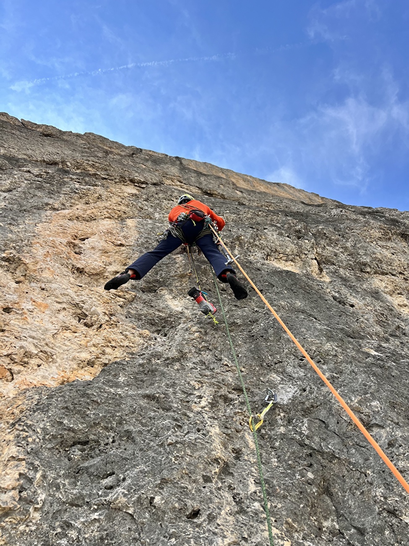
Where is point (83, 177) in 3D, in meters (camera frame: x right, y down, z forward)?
(-2.47, -1.96, 7.06)

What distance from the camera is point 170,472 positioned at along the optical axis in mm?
2617

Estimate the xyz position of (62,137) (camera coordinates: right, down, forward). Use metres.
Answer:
(-3.82, -3.64, 9.28)

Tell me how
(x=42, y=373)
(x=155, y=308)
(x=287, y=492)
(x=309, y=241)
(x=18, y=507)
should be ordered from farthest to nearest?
1. (x=309, y=241)
2. (x=155, y=308)
3. (x=42, y=373)
4. (x=287, y=492)
5. (x=18, y=507)

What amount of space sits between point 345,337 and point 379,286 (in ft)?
7.13

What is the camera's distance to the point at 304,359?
13.1ft

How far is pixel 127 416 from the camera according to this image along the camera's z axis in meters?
3.07

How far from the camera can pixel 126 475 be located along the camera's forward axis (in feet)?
8.52

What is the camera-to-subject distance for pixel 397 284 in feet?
20.3

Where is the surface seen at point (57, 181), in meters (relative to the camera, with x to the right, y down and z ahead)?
(-2.76, -1.71, 6.50)

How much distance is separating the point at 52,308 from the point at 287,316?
2990mm

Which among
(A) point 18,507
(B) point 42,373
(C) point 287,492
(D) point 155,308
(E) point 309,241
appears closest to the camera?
(A) point 18,507

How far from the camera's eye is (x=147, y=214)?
22.0 feet

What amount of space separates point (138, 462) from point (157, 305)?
234 cm

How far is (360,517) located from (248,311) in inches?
103

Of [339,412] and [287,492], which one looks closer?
[287,492]

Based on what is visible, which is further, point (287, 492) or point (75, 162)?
point (75, 162)

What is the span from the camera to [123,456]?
2.74 m

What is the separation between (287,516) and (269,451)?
0.56 metres

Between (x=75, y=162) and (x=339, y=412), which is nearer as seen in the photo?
(x=339, y=412)

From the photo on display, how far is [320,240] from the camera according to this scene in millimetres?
6977

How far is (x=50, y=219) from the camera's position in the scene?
215 inches

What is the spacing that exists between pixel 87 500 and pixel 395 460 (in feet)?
8.41
